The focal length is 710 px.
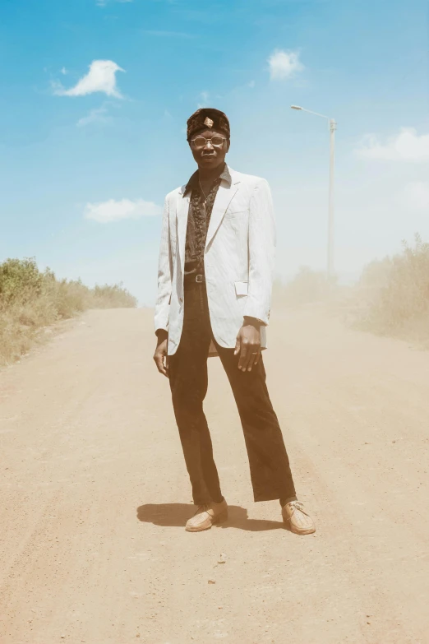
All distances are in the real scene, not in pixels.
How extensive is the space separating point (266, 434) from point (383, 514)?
3.04ft

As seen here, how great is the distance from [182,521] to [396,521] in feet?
4.17

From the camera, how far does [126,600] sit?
3.27 m

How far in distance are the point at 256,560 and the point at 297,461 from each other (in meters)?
1.88

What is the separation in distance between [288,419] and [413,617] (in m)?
3.86

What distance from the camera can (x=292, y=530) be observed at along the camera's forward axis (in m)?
4.01

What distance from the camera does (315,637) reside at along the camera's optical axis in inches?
112

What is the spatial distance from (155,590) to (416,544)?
140cm

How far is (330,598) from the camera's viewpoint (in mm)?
3146

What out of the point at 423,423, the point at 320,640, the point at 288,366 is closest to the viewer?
the point at 320,640

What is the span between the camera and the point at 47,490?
505 cm

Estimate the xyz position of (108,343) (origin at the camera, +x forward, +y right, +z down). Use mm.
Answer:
(12234, -1819, 368)

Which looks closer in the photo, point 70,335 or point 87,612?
point 87,612

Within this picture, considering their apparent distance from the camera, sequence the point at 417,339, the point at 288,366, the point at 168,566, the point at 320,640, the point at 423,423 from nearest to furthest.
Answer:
the point at 320,640
the point at 168,566
the point at 423,423
the point at 288,366
the point at 417,339

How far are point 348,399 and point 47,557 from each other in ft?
14.2

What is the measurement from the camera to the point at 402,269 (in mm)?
14164

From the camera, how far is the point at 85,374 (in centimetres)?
939

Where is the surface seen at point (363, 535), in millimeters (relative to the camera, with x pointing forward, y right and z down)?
(3898, 819, 1173)

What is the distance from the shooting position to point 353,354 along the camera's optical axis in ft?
34.6

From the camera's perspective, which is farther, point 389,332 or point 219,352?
point 389,332

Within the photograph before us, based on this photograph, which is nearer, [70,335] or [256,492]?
[256,492]

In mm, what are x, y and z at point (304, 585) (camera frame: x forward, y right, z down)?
(3299, 418, 1222)

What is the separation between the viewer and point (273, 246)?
12.9 feet
